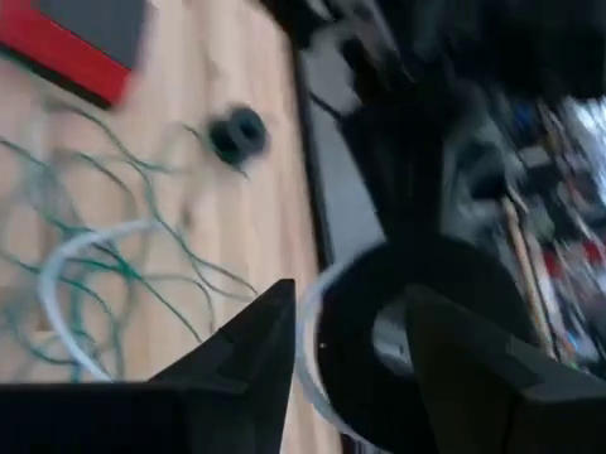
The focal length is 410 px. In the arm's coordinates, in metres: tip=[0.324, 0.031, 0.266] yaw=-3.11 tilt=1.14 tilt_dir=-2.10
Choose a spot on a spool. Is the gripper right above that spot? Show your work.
Spool: at (354, 318)
Spot straight below the gripper: (11, 392)
Gap right in the image ≈ 0.025 m
Gap up in the image ≈ 0.004 m
Image right, in the arm's axes = (cos(yaw), sin(yaw)) = (cos(-3.11), sin(-3.11)) = (-1.000, -0.032)
Image up, in the arm's axes = (-sin(yaw), cos(yaw)) = (0.032, -1.000)
Move = gap right × image right + gap up × image up = 0.025 × (-1.000, -0.032) + 0.004 × (0.032, -1.000) = (-0.025, -0.005) m
Goal = tip + move = (0.324, 0.031) + (-0.025, -0.005) = (0.299, 0.026) m
Length of the move = √((-0.025)² + (-0.005)²) = 0.025 m
Lined up (within 0.02 m)? 0.025 ≥ 0.02, so no
